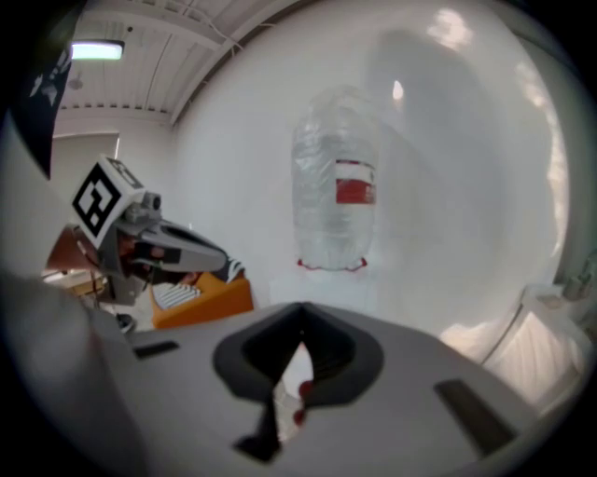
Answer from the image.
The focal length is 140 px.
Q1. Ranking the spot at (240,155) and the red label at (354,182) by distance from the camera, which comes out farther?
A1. spot at (240,155)

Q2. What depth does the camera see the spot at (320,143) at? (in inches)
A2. 11.9

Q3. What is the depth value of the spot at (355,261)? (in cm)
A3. 38.7

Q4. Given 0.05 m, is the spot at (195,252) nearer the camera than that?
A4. no

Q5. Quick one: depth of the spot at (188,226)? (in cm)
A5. 165.3

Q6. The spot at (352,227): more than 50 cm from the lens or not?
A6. no

